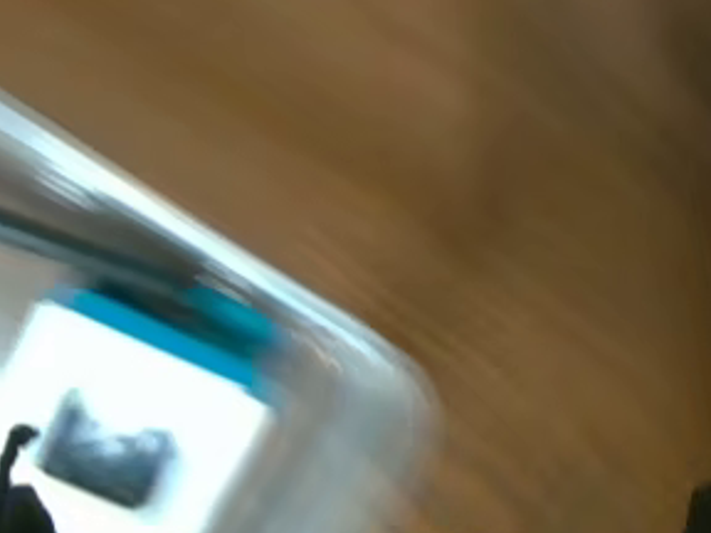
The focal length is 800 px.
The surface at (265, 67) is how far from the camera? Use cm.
30.4 cm
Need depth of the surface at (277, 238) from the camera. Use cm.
30.4 cm
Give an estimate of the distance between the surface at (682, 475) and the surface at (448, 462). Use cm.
10.0 cm
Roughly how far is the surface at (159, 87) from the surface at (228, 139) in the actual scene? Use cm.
3.2 cm
